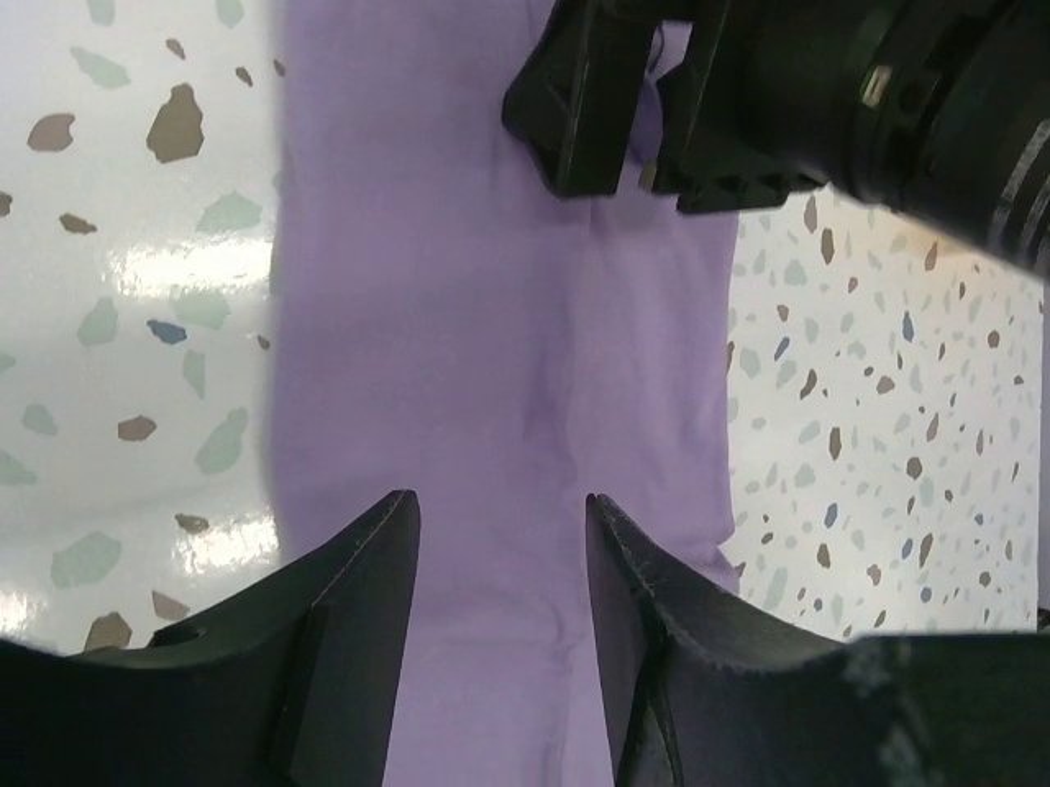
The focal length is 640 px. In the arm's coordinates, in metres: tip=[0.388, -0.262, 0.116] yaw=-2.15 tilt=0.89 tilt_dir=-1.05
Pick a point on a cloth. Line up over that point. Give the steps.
Cloth: pixel (501, 351)
Spot straight below the gripper: (369, 444)
Error right in the image ≈ 0.055 m
Error up in the image ≈ 0.035 m
Image right, in the arm's axes = (cos(yaw), sin(yaw)) = (cos(-2.15), sin(-2.15)) = (-0.547, -0.837)
Image up, in the arm's axes = (-sin(yaw), cos(yaw)) = (0.837, -0.547)
Move = error right × image right + error up × image up = 0.055 × (-0.547, -0.837) + 0.035 × (0.837, -0.547) = (-0.001, -0.065) m
New position = tip + move = (0.388, -0.262) + (-0.001, -0.065) = (0.387, -0.327) m
Length of the move = √((-0.001)² + (-0.065)²) = 0.065 m
Lined up already (within 0.02 m)? 0.065 ≥ 0.02, so no
